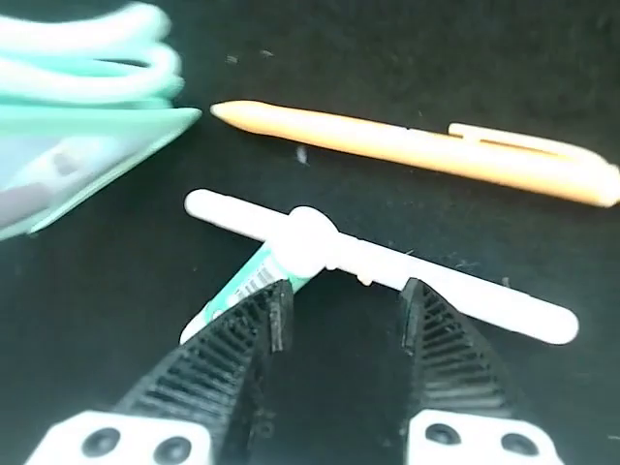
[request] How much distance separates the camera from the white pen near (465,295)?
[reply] about 0.16 m
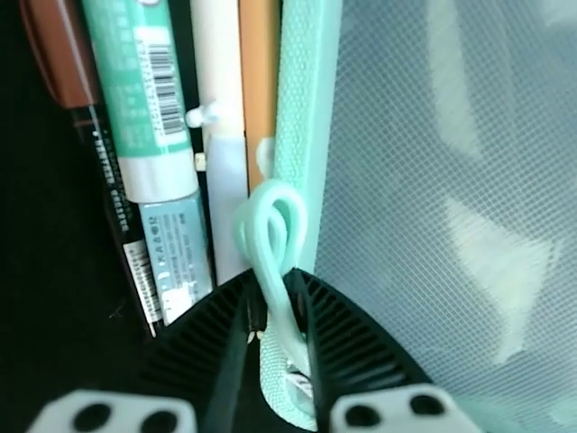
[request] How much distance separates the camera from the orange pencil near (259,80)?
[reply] about 0.13 m
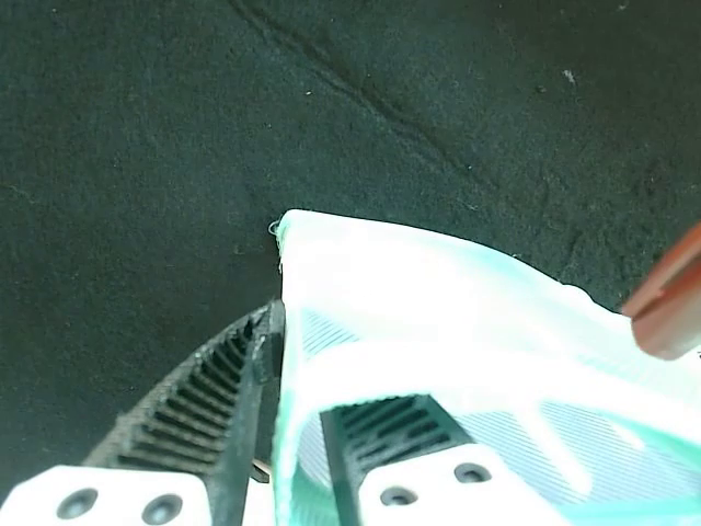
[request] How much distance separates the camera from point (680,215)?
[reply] about 0.23 m
